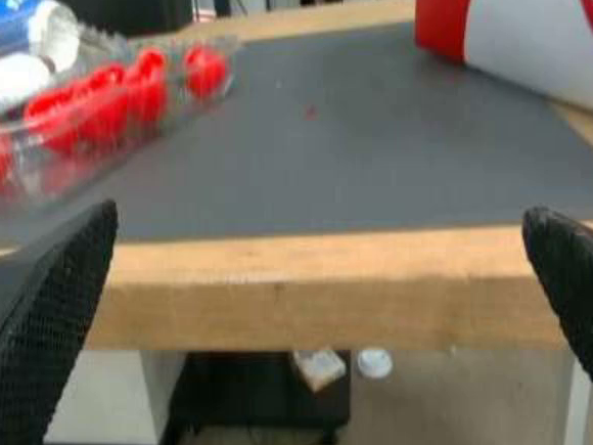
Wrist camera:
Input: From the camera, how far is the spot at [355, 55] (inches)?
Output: The depth is 16.3 inches.
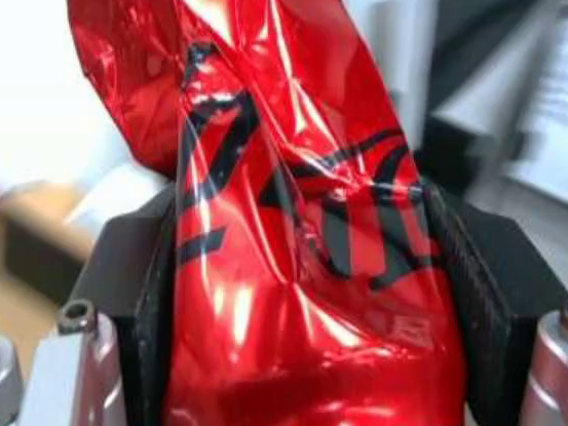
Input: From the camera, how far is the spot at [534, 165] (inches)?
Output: The depth is 83.4 inches.
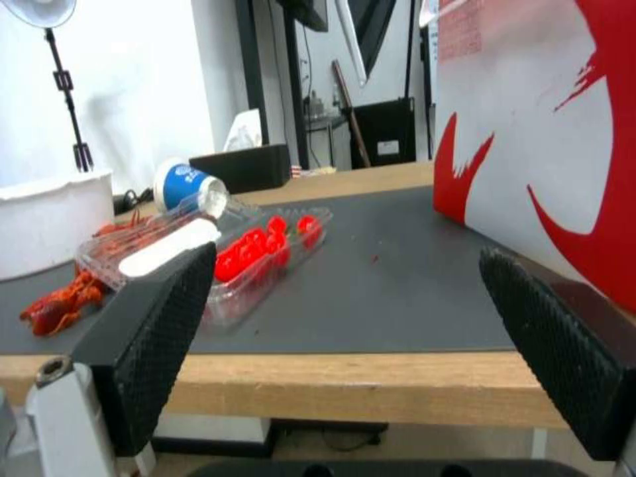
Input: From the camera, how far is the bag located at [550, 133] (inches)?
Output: The depth is 9.2 inches.
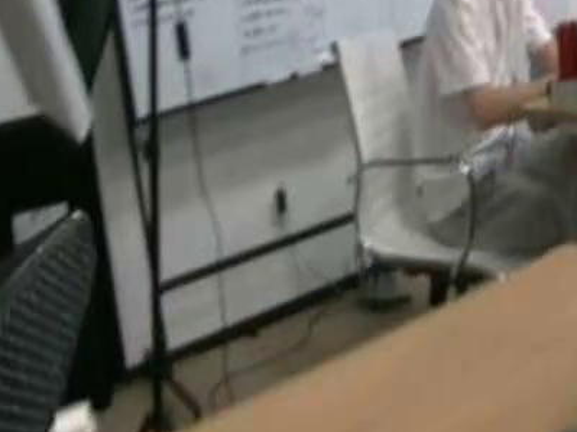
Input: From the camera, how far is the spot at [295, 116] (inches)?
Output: The depth is 110.7 inches.
